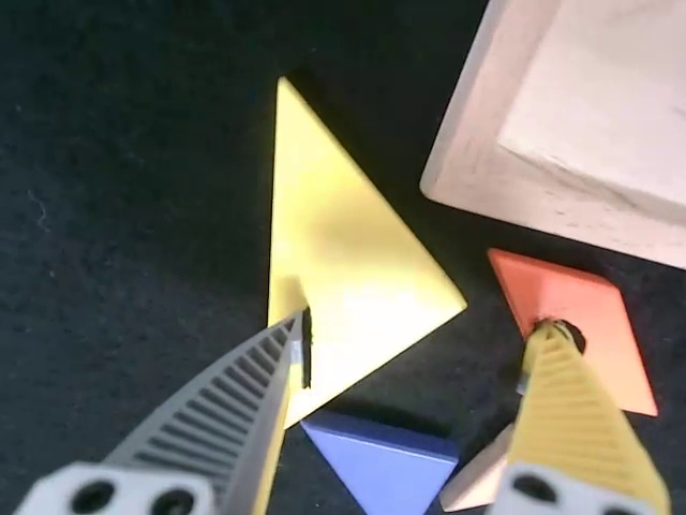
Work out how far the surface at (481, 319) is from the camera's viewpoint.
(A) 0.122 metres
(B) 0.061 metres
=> A
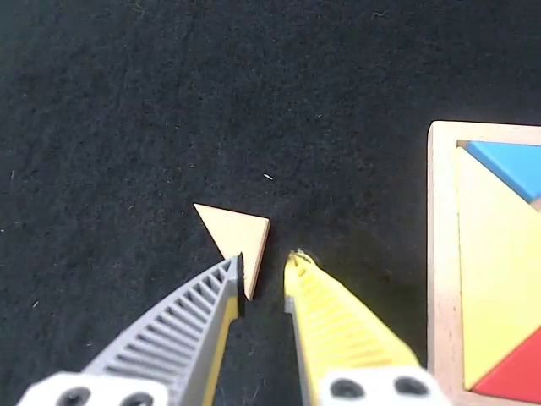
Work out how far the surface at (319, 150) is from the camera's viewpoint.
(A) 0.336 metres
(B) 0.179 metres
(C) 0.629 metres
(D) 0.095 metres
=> B
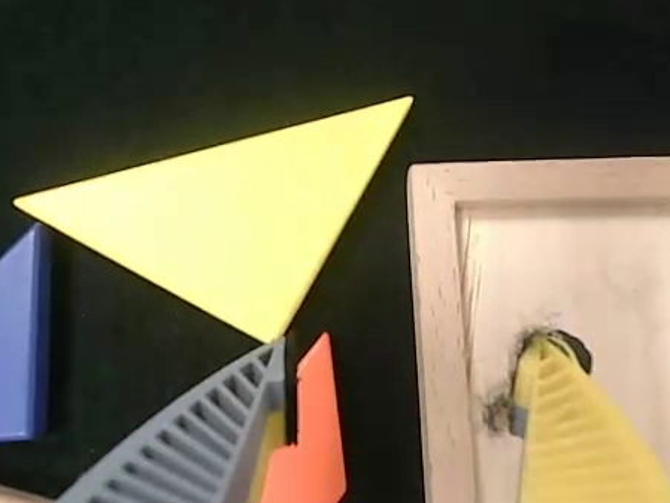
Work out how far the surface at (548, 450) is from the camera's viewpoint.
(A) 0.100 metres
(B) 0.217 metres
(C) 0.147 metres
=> A
